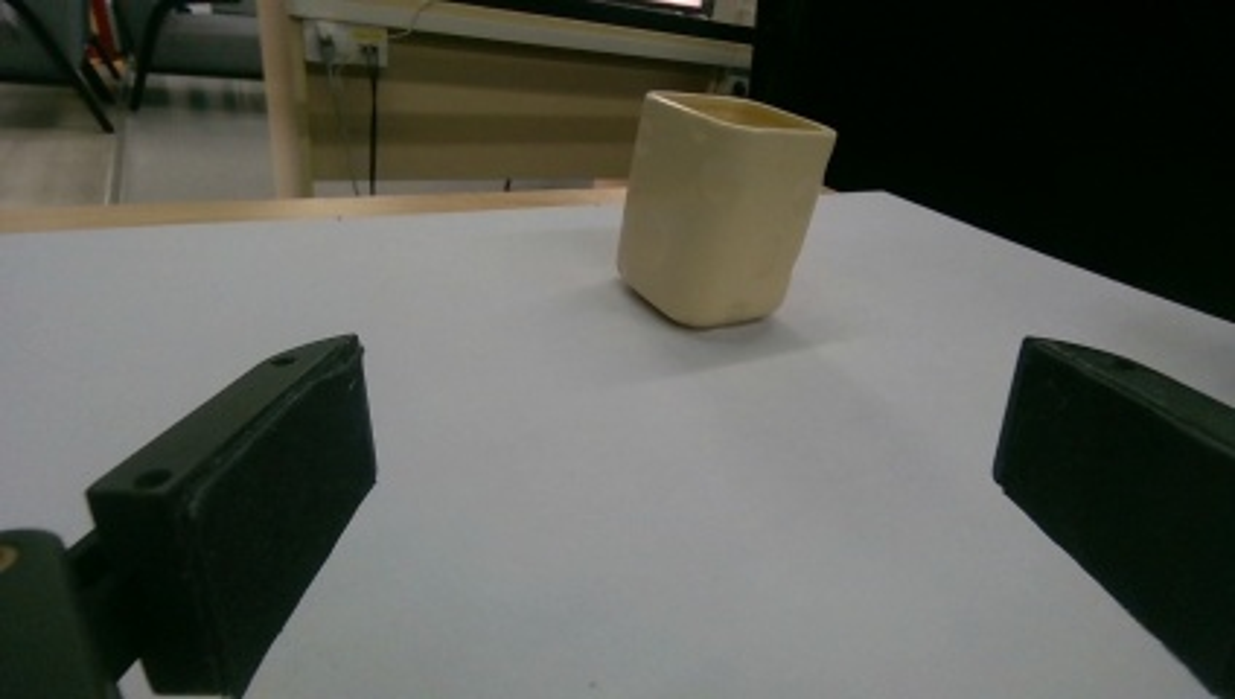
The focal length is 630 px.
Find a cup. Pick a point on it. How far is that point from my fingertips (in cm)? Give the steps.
Where the fingertips would meet: at (673, 360), depth: about 11.2 cm
Cup: at (732, 155), depth: about 29.7 cm
Ahead = object depth - fingertip depth = 29.7 - 11.2 = 18.5 cm
Right of the fingertips: about 4.4 cm
Down from the fingertips: about -9.3 cm
Straight-line distance = sqrt(ahead^2 + right^2 + down^2) = sqrt(18.5^2 + 4.4^2 + (-9.3)^2) = 21.2 cm
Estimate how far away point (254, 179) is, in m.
2.46
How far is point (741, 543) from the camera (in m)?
0.22
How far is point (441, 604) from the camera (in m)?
0.18
